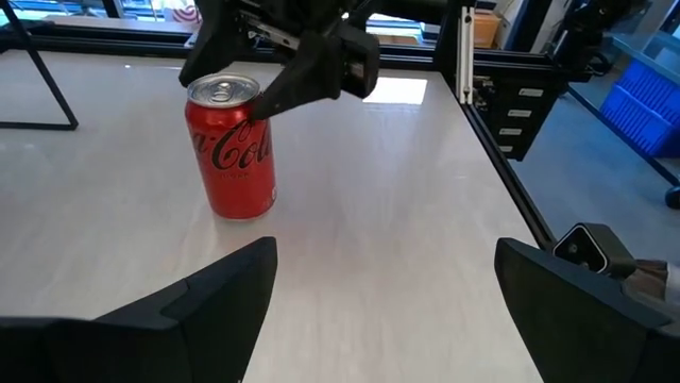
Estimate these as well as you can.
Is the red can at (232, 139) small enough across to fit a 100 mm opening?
yes
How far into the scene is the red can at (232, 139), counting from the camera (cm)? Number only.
25.8
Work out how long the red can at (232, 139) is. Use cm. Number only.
12.9
